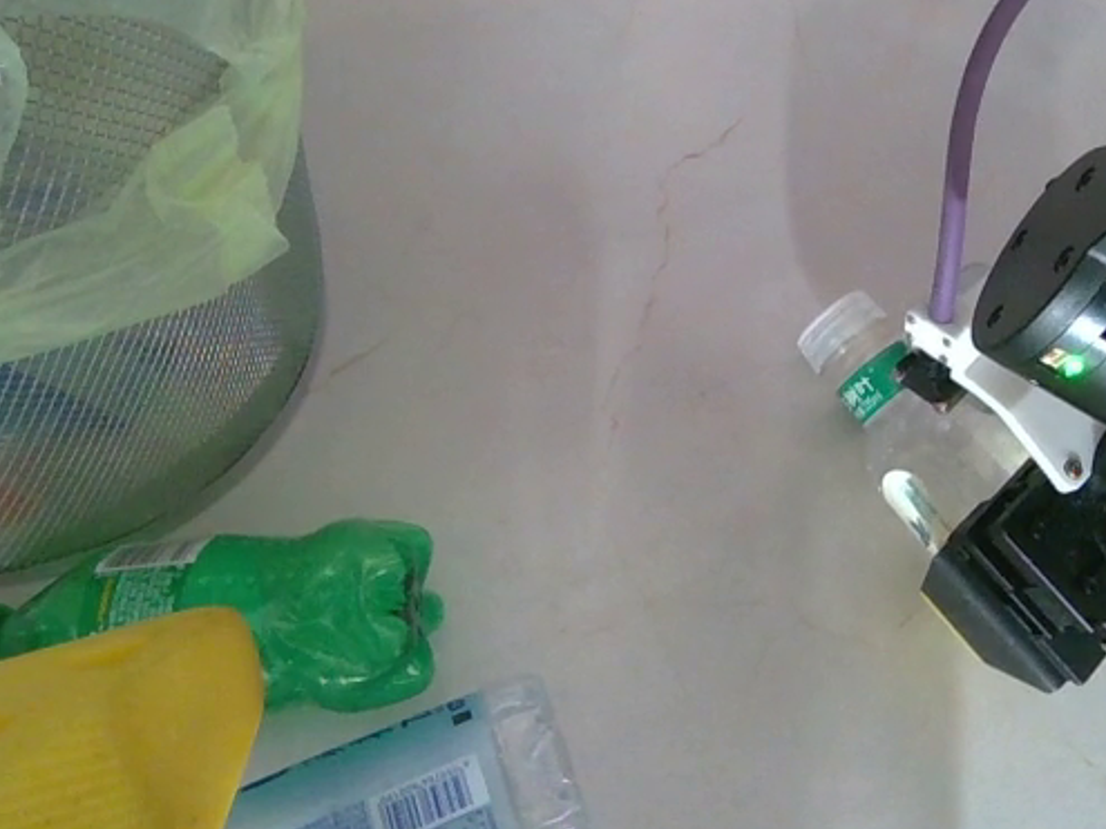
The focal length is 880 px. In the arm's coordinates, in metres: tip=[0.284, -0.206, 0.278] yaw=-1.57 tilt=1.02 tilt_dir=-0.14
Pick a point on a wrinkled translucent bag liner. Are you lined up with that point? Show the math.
Wrinkled translucent bag liner: pixel (166, 126)
Where the gripper would land if lowered straight down: (544, 790)
Offset right in the picture: about -0.100 m
Offset up in the picture: about 0.113 m
Picture right, in the arm's axes = (cos(yaw), sin(yaw)) = (cos(-1.57), sin(-1.57)) = (0.001, -1.000)
Picture up, in the arm's axes = (-sin(yaw), cos(yaw)) = (1.000, 0.001)
Move = offset right * picture right + offset up * picture up = -0.100 * (0.001, -1.000) + 0.113 * (1.000, 0.001) = (0.113, 0.100) m
Target = tip + move = (0.284, -0.206) + (0.113, 0.100) = (0.397, -0.106) m
Distance to move = sqrt(0.113^2 + 0.100^2) = 0.151 m
Lined up (within 0.02 m)? 0.151 >= 0.02, so no
